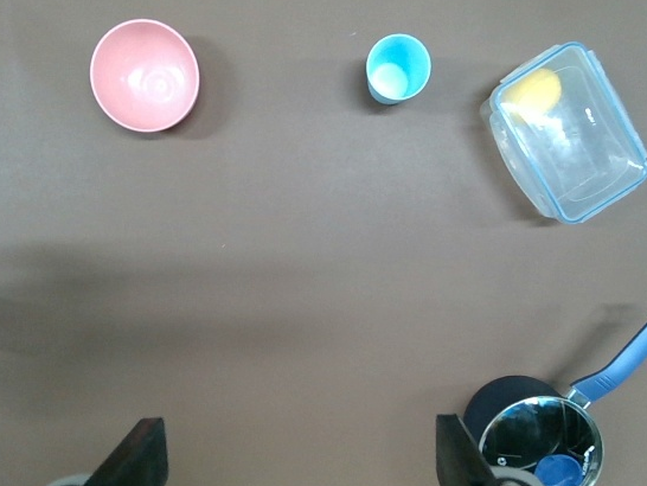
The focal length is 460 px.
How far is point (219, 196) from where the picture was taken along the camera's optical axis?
0.637 m

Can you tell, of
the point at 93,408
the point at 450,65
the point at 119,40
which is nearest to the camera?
the point at 119,40

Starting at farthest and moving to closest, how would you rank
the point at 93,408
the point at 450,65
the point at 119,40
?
the point at 93,408 > the point at 450,65 > the point at 119,40

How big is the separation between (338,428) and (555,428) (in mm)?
310

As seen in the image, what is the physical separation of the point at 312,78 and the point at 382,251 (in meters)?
0.254

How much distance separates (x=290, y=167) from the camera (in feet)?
2.078

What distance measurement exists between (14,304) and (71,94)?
306 mm

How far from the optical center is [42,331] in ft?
2.162

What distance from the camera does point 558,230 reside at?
25.31 inches

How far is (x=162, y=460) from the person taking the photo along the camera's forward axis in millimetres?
147

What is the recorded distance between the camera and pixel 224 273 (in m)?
0.649

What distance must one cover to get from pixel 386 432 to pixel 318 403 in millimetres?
113

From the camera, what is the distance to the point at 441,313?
0.657 m

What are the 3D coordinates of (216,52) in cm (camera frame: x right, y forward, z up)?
(-14.2, 61.6, 25.3)

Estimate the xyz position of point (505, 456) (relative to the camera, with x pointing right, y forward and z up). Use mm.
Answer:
(262, 642, -308)

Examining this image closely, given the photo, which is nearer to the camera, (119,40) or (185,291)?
(119,40)

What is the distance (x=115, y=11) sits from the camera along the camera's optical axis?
24.03 inches

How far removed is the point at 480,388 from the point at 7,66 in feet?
2.607

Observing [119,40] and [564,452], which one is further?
[564,452]

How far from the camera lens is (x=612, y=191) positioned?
584mm

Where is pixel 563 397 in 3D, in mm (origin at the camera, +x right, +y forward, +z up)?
(327, 608, -211)

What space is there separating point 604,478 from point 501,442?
0.199 meters
